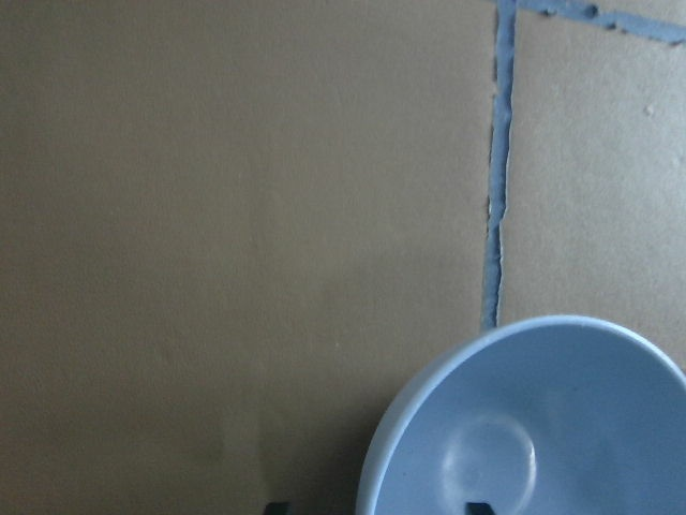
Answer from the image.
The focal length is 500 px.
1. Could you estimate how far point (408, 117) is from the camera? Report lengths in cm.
about 26.1 cm
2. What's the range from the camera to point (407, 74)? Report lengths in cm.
about 26.3 cm
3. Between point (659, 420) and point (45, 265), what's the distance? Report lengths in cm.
about 25.8 cm
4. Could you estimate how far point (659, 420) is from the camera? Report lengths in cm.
about 19.8 cm
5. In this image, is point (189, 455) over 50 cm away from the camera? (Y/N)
N
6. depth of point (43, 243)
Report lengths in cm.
about 20.9 cm
